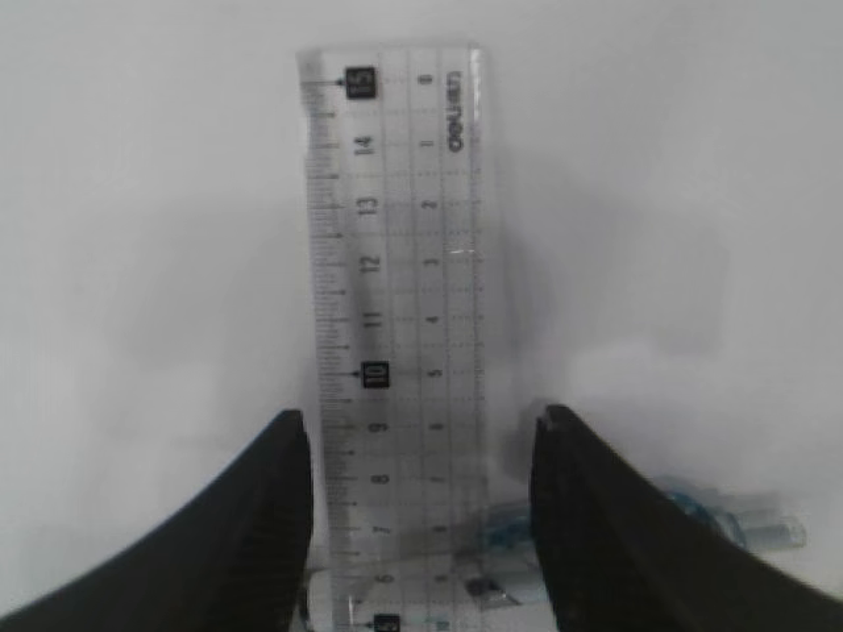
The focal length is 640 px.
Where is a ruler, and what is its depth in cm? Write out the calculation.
Location: (393, 150)
Edges: (317, 340), (480, 337)
Apparent span = √((480 - 317)² + (340 - 337)²) = 163 px
Real span ≈ 3.0 cm
Depth = focal length · real span / apparent span = 640 · 3.0 / 163 = 11.8 cm
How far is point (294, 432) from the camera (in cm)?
10.5
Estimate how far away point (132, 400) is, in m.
0.13
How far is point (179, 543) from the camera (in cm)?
7.6
